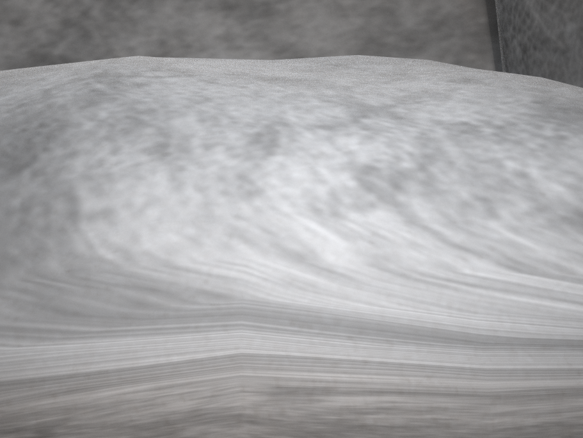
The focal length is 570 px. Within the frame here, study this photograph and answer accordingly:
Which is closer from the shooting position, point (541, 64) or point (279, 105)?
point (279, 105)

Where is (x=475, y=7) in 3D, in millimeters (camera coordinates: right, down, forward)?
(140, -161, 418)

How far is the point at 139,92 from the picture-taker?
203 millimetres

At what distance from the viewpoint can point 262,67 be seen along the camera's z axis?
0.28 m

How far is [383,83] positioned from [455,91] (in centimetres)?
4

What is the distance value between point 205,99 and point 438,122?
82mm

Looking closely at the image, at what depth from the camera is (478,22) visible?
42cm

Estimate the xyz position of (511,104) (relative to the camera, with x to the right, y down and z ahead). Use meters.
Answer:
(0.08, -0.04, 0.20)

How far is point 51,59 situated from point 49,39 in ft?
0.05

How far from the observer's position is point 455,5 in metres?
0.42

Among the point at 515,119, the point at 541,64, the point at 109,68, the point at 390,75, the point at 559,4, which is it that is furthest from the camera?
the point at 541,64

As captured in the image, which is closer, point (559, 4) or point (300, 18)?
point (559, 4)

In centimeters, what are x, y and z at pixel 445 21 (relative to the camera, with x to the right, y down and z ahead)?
(12, -15, 42)

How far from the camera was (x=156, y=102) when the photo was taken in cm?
20

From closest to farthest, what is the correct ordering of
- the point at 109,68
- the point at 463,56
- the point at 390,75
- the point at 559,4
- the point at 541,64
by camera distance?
1. the point at 109,68
2. the point at 390,75
3. the point at 559,4
4. the point at 541,64
5. the point at 463,56

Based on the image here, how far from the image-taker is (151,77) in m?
0.22

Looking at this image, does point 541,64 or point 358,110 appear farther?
point 541,64

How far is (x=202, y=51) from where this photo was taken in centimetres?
43

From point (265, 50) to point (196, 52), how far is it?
0.18 ft

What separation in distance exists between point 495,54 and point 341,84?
0.24 m

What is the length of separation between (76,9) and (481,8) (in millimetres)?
315

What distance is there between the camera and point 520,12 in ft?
1.20

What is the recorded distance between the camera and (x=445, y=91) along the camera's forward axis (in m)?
0.22
